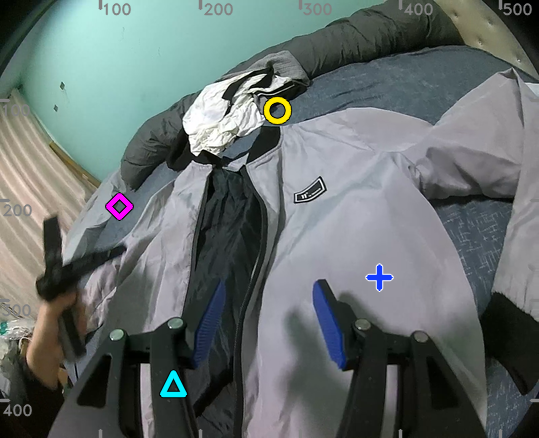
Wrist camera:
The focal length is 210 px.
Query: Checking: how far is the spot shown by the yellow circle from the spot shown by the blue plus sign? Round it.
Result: It comes to 22 inches.
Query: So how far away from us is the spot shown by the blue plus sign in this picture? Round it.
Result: It's 5 inches away.
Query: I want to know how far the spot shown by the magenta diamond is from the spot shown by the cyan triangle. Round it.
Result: The distance is about 52 inches.
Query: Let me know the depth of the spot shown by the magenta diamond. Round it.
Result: About 40 inches.
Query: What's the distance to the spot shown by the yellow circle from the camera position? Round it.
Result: Close to 21 inches.
